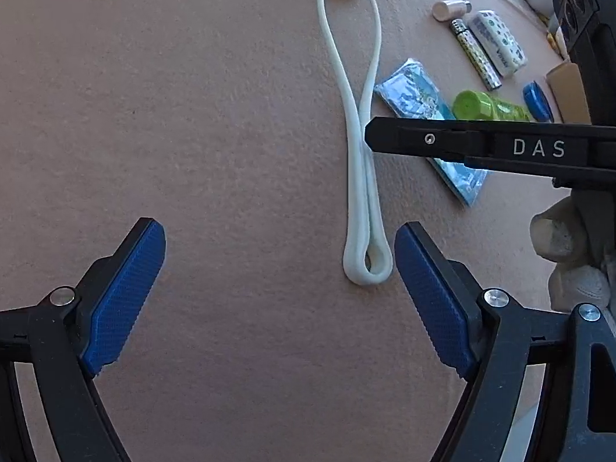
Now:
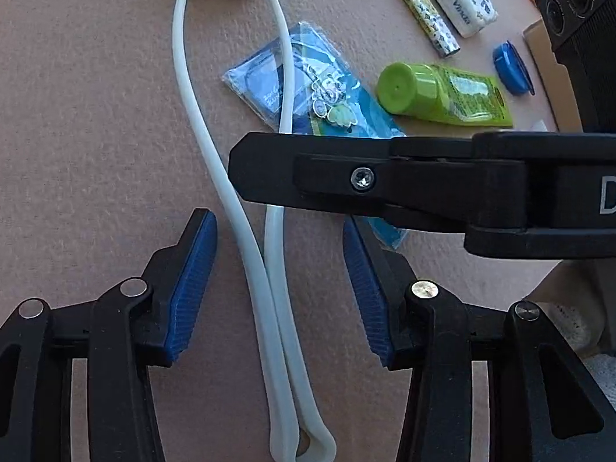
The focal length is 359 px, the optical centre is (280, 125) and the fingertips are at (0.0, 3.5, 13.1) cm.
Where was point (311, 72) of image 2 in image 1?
[420, 90]
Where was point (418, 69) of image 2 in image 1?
[479, 94]
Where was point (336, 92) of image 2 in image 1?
[433, 104]
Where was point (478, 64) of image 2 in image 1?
[513, 97]
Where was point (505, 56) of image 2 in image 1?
[532, 92]
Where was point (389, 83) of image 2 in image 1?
[461, 104]
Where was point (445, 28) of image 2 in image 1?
[491, 70]
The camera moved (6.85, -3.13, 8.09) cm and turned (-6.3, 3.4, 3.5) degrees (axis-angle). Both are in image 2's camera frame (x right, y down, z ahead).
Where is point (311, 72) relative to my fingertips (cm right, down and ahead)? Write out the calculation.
Match in image 1: (420, 90)
Lens distortion: too large to triangulate
Estimated depth ≈ 16.6 cm
Right of the camera = (x - centre x) * depth / focal length = (311 - 280) * 16.6 / 359 = 1.4 cm
Down from the camera = (y - centre y) * depth / focal length = (72 - 125) * 16.6 / 359 = -2.5 cm
From the fingertips = (right, down, depth) - fingertips = (1.4, -2.5, 16.6) - (0.0, 3.5, 13.1) = (1.4, -6.0, 3.5) cm
Between the fingers? no
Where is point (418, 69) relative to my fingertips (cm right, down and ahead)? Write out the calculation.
Match in image 1: (479, 94)
Lens distortion: too large to triangulate
Estimated depth ≈ 17.3 cm
Right of the camera ≈ 7.0 cm
Down from the camera ≈ -2.9 cm
From the fingertips = (right, down, depth) - fingertips = (7.0, -2.9, 17.3) - (0.0, 3.5, 13.1) = (7.0, -6.4, 4.2) cm
Between the fingers? no
